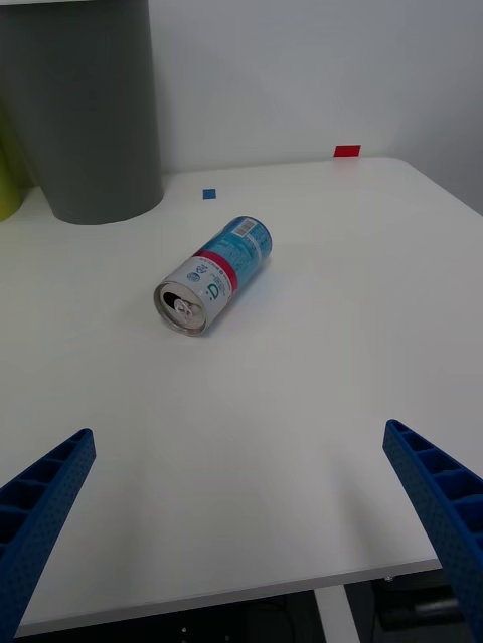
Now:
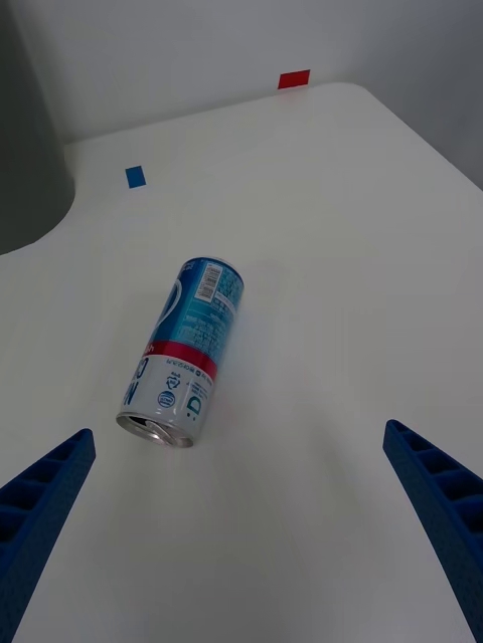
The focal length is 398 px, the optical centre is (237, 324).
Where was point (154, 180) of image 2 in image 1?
[223, 197]
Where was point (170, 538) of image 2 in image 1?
[171, 383]
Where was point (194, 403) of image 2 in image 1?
[213, 289]
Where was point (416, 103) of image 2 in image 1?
[454, 185]
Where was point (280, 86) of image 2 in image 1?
[335, 155]
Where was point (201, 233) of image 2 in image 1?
hidden
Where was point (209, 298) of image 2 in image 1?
[242, 235]
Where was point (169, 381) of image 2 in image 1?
[198, 268]
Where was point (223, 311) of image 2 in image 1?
[251, 248]
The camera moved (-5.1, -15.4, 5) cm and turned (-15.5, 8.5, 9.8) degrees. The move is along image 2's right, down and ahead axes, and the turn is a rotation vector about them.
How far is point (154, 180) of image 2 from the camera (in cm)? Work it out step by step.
In image 1: (223, 197)
Lens distortion: small
Without the rotation = (223, 197) rotated by (15.5, -8.5, -9.8) degrees = (121, 70)
Disparity in y = 70 - 180 = -110 px
Pixels from centre = 70 - 324 = -254 px
Depth = (focal length · move down - pixels from centre · move ahead) / disparity = (398 · (-15.4) - (-254) · 5) / (-110) = (-6129.2 - (-1270)) / (-110) = -4859.2 / (-110) = 44.2 cm
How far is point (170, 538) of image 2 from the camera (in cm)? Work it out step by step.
In image 1: (171, 383)
Lens distortion: small
Without the rotation = (171, 383) rotated by (15.5, -8.5, -9.8) degrees = (111, 291)
Disparity in y = 291 - 538 = -247 px
Pixels from centre = 291 - 324 = -33 px
Depth = (focal length · move down - pixels from centre · move ahead) / disparity = (398 · (-15.4) - (-33) · 5) / (-247) = (-6129.2 - (-165)) / (-247) = -5964.2 / (-247) = 24.1 cm
